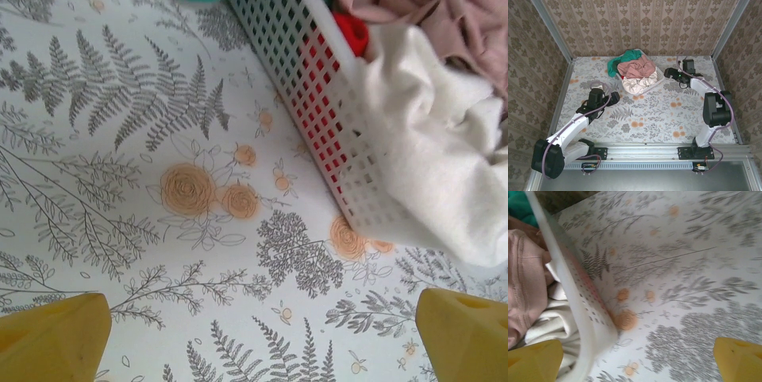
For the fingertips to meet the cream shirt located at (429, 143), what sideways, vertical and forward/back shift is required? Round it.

In gripper coordinates, the offset from the fingertips to the cream shirt located at (429, 143) is 8 cm to the right, 3 cm up and 7 cm forward.

